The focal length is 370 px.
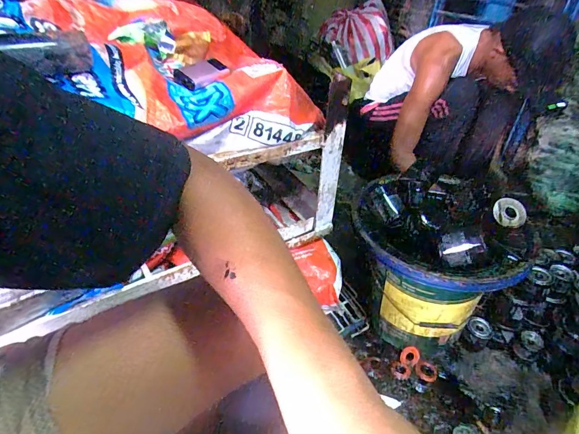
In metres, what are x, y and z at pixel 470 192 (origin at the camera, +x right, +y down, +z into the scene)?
(0.416, -0.055, 0.806)

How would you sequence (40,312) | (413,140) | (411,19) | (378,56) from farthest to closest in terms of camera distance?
(411,19)
(378,56)
(413,140)
(40,312)

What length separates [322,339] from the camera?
0.755 feet

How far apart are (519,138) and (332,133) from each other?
1.248 meters

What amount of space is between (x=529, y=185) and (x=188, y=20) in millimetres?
1491

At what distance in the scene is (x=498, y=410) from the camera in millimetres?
807

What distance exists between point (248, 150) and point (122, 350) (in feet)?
1.177

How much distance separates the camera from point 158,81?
0.557 m

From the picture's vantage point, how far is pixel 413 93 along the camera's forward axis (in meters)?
1.223

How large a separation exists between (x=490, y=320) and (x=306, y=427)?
903 mm

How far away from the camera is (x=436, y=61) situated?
1083 mm

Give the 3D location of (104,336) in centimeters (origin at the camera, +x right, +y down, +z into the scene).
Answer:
(-18.6, 12.2, 38.6)

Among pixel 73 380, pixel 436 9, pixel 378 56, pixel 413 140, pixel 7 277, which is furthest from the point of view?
pixel 436 9

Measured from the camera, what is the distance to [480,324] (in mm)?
899

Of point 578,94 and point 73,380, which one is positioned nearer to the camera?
point 73,380

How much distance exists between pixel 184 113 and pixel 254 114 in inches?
4.46

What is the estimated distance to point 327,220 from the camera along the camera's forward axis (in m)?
0.840

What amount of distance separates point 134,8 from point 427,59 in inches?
32.53

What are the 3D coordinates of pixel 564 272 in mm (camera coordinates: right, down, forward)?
(685, 138, 856)

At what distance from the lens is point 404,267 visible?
0.712 meters

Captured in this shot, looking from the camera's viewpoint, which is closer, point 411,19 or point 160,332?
point 160,332

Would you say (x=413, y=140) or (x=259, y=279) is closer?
(x=259, y=279)

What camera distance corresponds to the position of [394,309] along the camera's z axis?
2.793ft
